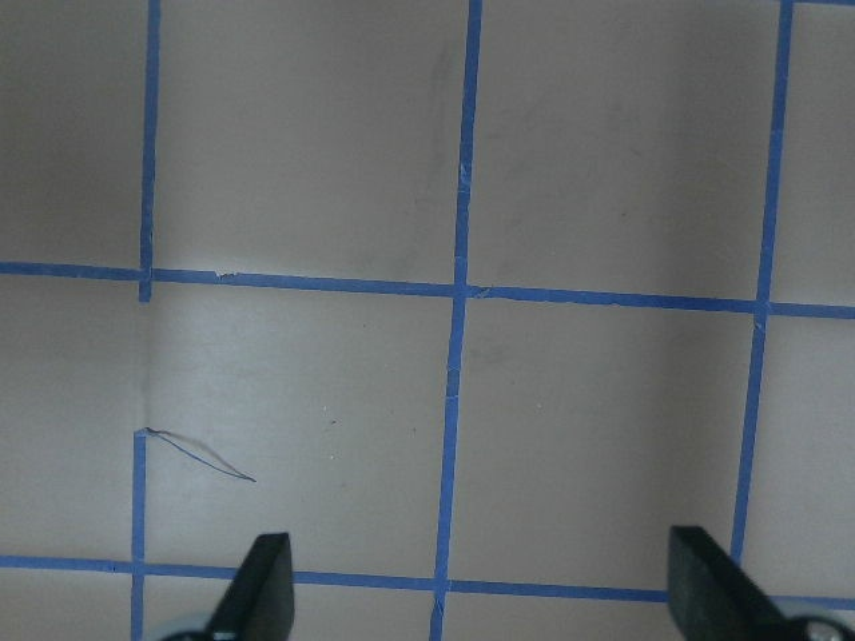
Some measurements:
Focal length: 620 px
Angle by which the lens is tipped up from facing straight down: 5°
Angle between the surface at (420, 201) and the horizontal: 0°
